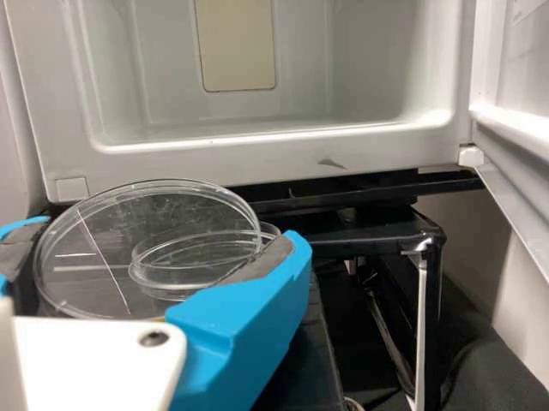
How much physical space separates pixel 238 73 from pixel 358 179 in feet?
0.97

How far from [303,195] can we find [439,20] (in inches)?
6.87

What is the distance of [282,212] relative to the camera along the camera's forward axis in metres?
0.29

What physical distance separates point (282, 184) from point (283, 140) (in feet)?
0.12

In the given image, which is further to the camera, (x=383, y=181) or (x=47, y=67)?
(x=383, y=181)

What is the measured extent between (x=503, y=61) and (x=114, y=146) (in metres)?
0.25

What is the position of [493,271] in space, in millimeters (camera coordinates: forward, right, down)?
(363, 206, 62)

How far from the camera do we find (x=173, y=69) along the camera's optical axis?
51.2 centimetres

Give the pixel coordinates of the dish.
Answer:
(93, 245)

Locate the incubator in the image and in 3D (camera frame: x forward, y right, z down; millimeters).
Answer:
[257,162], at (285, -12, -32)

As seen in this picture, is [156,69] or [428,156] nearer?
[428,156]

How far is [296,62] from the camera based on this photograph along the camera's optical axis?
0.54 meters

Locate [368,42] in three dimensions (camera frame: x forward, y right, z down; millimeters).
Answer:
(436, 107, -183)

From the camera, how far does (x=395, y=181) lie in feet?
1.04

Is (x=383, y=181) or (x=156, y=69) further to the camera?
(x=156, y=69)

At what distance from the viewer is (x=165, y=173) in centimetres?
27.4

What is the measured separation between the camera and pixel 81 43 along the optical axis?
255 mm

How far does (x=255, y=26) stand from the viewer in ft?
1.71

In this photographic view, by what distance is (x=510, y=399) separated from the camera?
10.69 inches
